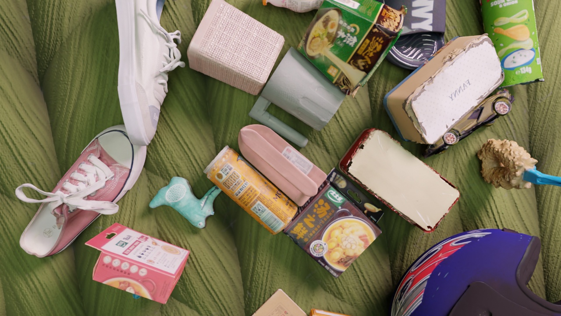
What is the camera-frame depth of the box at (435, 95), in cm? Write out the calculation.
Opposite edges: (396, 130), (494, 48)
Actual span parallel to the image plane ≈ 18.3 cm
Span in pixels = √((494 - 396)² + (130 - 48)²) = 128 px
Focal length ≈ 400 px
Distance from the camera = focal length × actual span / span in pixels = 400 × 18.3 / 128 = 57.2 cm
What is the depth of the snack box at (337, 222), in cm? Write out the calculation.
Opposite edges: (351, 184), (298, 245)
Actual span parallel to the image plane ≈ 12.6 cm
Span in pixels = √((351 - 298)² + (245 - 184)²) = 81 px
Distance from the camera = focal length × actual span / span in pixels = 400 × 12.6 / 81 = 62.2 cm
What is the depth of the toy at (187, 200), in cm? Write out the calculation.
Opposite edges: (158, 190), (213, 214)
Actual span parallel to the image plane ≈ 9.3 cm
Span in pixels = √((213 - 158)² + (214 - 190)²) = 60 px
Distance from the camera = focal length × actual span / span in pixels = 400 × 9.3 / 60 = 62.0 cm
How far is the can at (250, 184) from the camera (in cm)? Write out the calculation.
Opposite edges: (214, 157), (289, 223)
Actual span parallel to the image plane ≈ 15.1 cm
Span in pixels = √((289 - 214)² + (223 - 157)²) = 100 px
Distance from the camera = focal length × actual span / span in pixels = 400 × 15.1 / 100 = 60.4 cm
